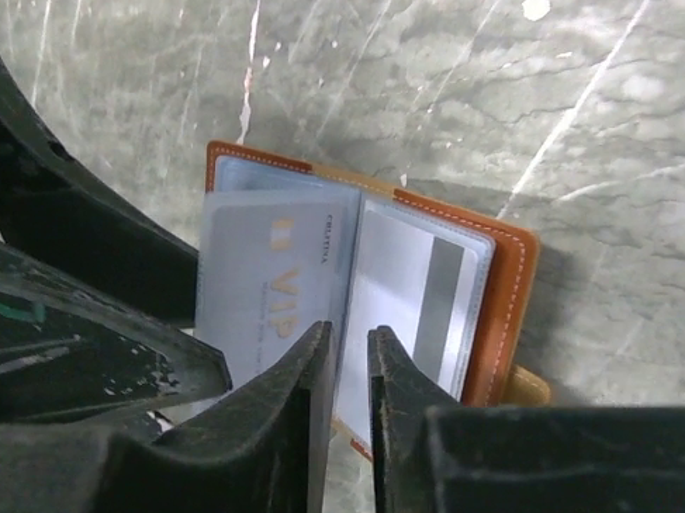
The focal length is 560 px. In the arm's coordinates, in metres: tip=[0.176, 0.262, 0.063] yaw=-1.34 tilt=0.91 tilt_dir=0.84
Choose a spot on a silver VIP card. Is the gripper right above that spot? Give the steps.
Silver VIP card: pixel (274, 262)
Where the gripper would land: (428, 305)
Gap right in the image ≈ -0.044 m
Gap up in the image ≈ 0.012 m
Image right, in the arm's axes = (cos(yaw), sin(yaw)) = (cos(-1.34), sin(-1.34)) = (0.229, -0.973)
Image up, in the arm's axes = (-sin(yaw), cos(yaw)) = (0.973, 0.229)
Move = gap right * image right + gap up * image up = -0.044 * (0.229, -0.973) + 0.012 * (0.973, 0.229) = (0.002, 0.046) m
Target = tip + move = (0.176, 0.262) + (0.002, 0.046) = (0.178, 0.308) m
Distance to move = sqrt(0.002^2 + 0.046^2) = 0.046 m
Lined up (within 0.02 m)? 0.046 >= 0.02, so no
